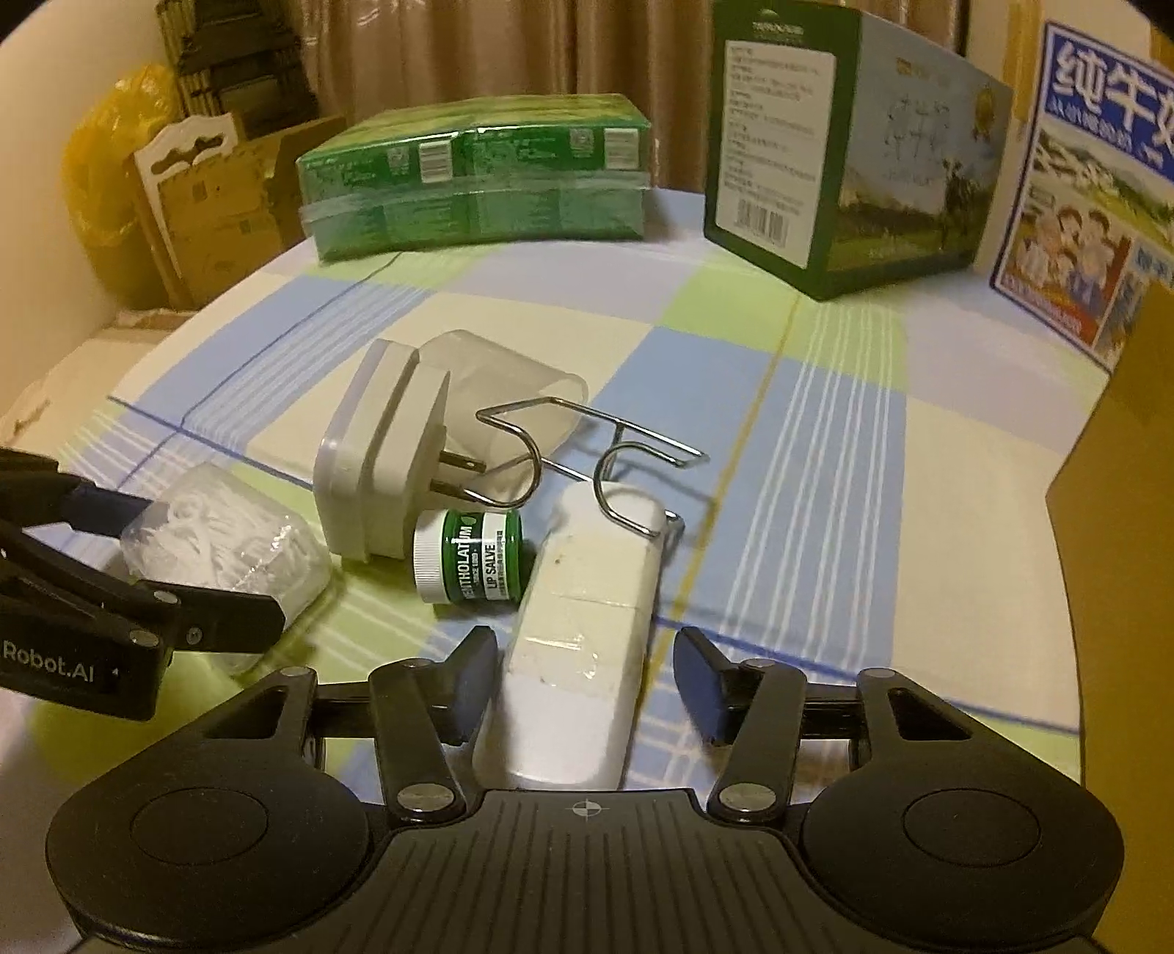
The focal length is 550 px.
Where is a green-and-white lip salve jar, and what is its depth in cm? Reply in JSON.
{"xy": [470, 555], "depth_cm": 16.4}
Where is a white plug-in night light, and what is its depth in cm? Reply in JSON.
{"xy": [382, 470], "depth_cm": 14.9}
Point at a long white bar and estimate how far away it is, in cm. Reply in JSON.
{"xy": [580, 646], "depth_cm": 15.1}
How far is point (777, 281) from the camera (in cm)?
34.0
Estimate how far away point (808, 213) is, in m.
0.293
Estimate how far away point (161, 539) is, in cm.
15.5
